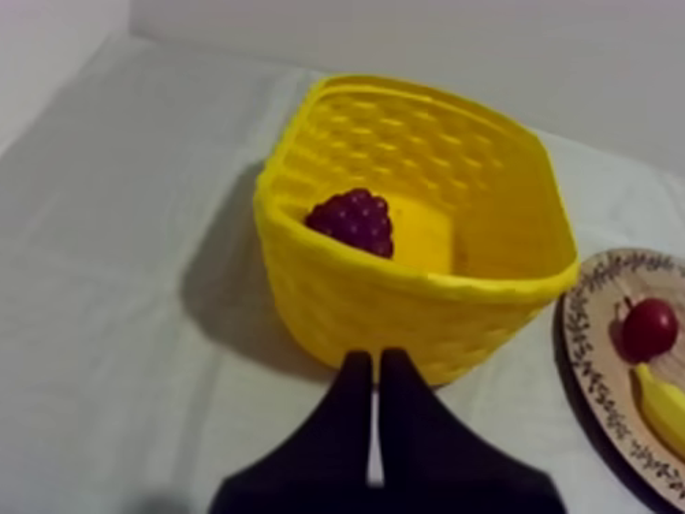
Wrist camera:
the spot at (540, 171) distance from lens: 0.385m.
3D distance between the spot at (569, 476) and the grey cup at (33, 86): No grey cup in view.
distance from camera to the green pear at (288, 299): Green pear not visible.
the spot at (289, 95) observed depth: 0.596m.
